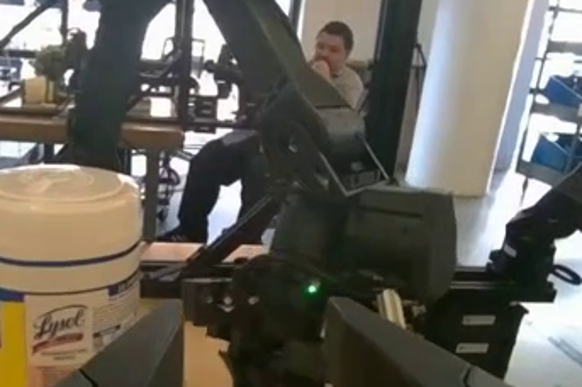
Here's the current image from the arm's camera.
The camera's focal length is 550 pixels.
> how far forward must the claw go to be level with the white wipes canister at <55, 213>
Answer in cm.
Around 19.1 cm
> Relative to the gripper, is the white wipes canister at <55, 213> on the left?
Yes
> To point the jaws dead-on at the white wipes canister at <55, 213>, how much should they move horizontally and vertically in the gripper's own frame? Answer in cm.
Left 9.7 cm, down 4.8 cm
